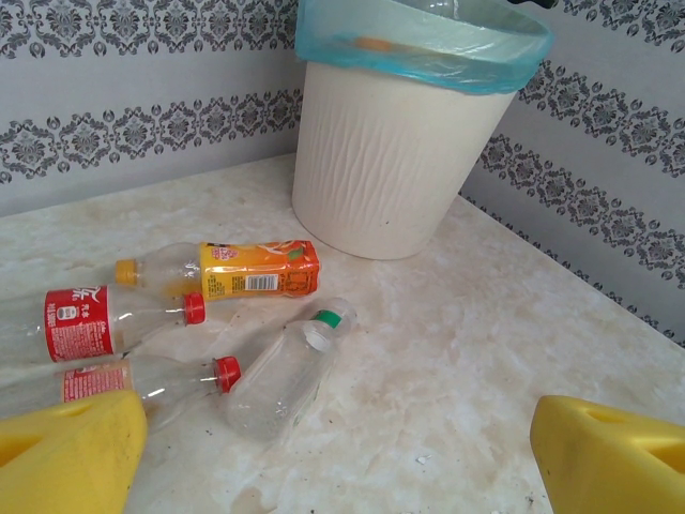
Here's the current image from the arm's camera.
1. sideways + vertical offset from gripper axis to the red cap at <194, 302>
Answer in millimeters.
Left by 136 millimeters; down by 138 millimeters
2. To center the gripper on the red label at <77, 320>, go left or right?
Left
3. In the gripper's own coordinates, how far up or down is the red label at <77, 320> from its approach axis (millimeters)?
Down by 120 millimeters
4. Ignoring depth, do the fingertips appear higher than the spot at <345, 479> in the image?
Yep
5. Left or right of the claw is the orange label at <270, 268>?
Left
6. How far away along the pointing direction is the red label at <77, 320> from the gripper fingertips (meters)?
Approx. 0.212 meters
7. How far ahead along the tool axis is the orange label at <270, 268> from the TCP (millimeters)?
Approx. 320 millimeters
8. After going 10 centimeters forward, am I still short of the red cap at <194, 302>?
Yep
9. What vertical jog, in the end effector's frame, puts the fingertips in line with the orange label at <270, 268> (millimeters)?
Down by 127 millimeters
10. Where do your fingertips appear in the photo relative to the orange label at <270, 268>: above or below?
Below
